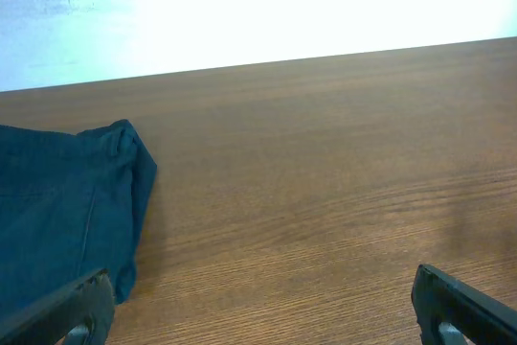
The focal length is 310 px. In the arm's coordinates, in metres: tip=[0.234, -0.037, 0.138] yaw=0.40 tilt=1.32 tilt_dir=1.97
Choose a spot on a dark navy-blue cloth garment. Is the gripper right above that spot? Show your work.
Dark navy-blue cloth garment: at (55, 187)
Spot straight below the gripper: below the image
Gap right in the image ≈ -0.198 m
Gap up in the image ≈ 0.162 m
Image right, in the arm's axes = (cos(yaw), sin(yaw)) = (cos(0.40), sin(0.40)) = (0.921, 0.389)
Image up, in the arm's axes = (-sin(yaw), cos(yaw)) = (-0.389, 0.921)
Move = gap right · image right + gap up · image up = -0.198 · (0.921, 0.389) + 0.162 · (-0.389, 0.921) = (-0.245, 0.072) m
New position = tip + move = (0.234, -0.037) + (-0.245, 0.072) = (-0.011, 0.035) m
Distance to move = √((-0.245)² + 0.072²) = 0.255 m
Lined up (within 0.02 m)? 0.255 ≥ 0.02, so no
